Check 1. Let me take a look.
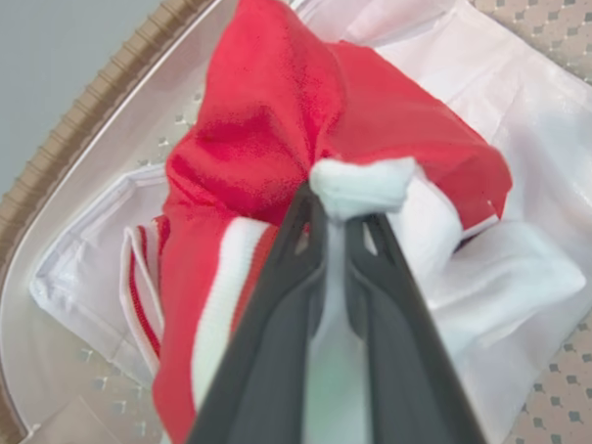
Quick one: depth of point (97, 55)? Approximately 12.7 inches.
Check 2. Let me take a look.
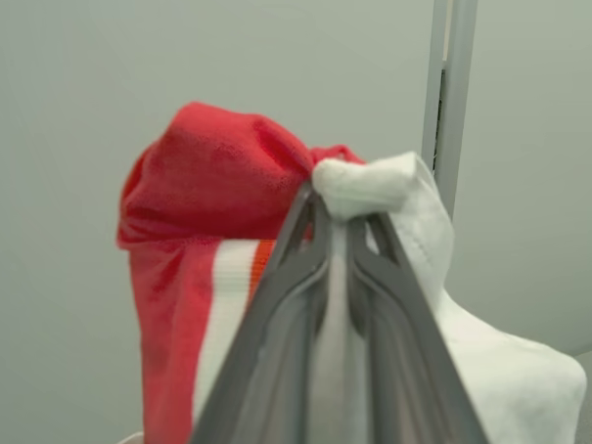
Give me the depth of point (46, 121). Approximately 19.8 inches.
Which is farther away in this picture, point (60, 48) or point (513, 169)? Point (513, 169).
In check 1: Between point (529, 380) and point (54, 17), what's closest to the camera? Point (529, 380).
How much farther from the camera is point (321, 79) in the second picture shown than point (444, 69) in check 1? 14.6 inches.
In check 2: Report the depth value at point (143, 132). Approximately 21.6 inches.
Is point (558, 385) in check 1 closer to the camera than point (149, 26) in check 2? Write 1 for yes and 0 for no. 1
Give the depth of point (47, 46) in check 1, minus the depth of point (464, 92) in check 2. -16.5 inches.
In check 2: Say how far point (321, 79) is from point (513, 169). Approximately 16.5 inches.
